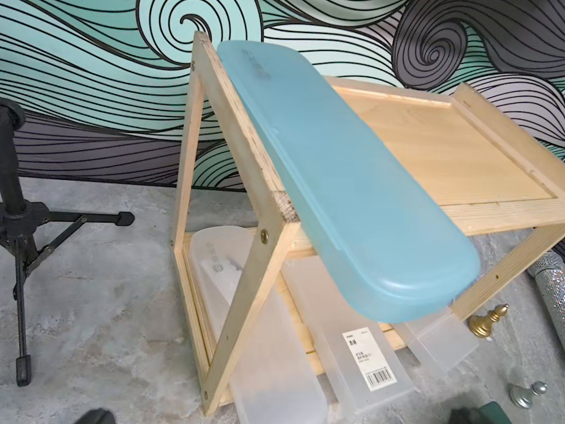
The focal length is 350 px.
- Compared with the point at (450, 57), is the point at (52, 217) farther from the camera? Return JSON.
- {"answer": false}
- What's farther from the viewpoint: the point at (416, 132) or the point at (165, 272)? Return JSON.
- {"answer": "point at (165, 272)"}
- Can you see whether the point at (153, 116) or the point at (34, 369) is farther from the camera? Return JSON.
- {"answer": "point at (153, 116)"}
